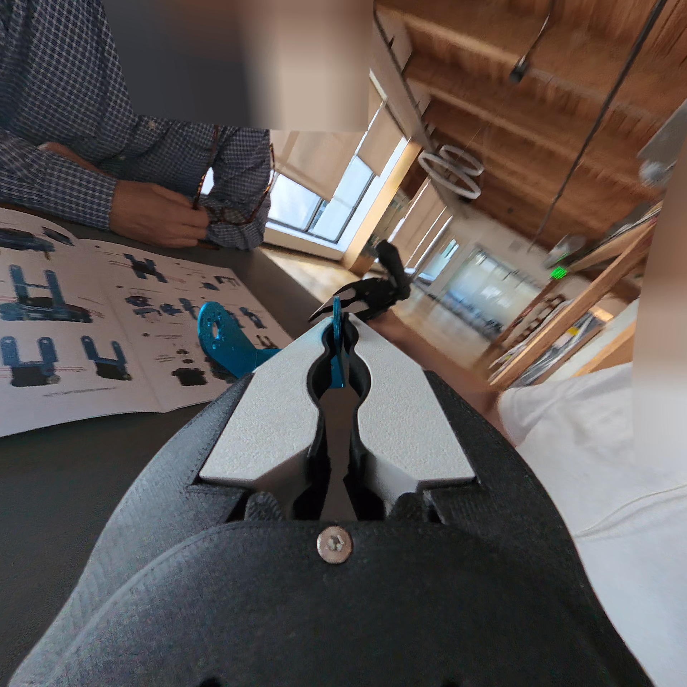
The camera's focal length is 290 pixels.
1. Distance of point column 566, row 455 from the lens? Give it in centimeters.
About 31.7 centimeters.
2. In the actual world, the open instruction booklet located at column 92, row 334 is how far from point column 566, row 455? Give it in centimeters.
Approximately 48.1 centimeters.
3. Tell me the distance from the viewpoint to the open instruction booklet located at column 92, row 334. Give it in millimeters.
Around 243 millimeters.
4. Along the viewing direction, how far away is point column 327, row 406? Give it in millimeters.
Looks like 356 millimeters.
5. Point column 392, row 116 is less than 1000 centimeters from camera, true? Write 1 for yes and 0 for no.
1
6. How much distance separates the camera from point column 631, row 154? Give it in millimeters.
Close to 3281 millimeters.
